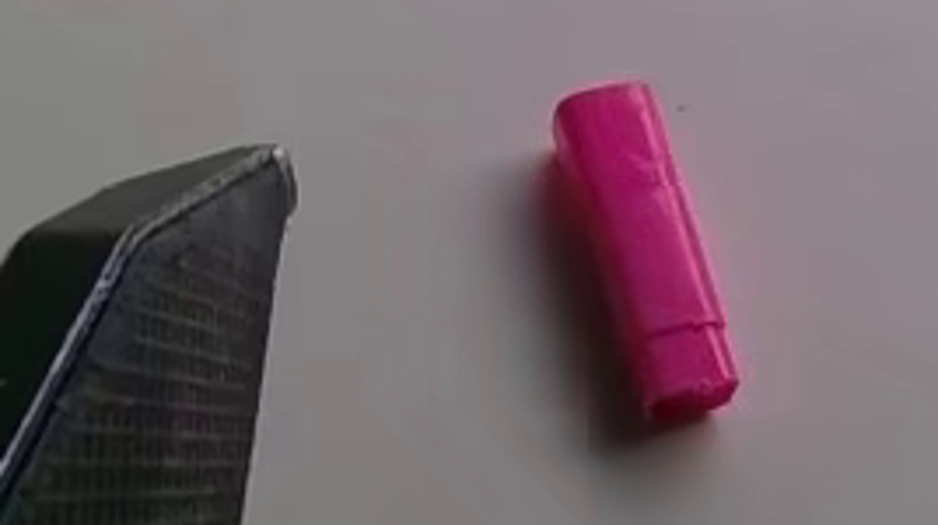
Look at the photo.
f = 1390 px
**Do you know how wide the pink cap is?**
The span of the pink cap from edge to edge is 1.0 centimetres.

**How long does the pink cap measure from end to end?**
End to end, the pink cap spans about 3.6 centimetres.

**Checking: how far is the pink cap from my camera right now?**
In camera coordinates, the pink cap has a depth of 14.0 centimetres.

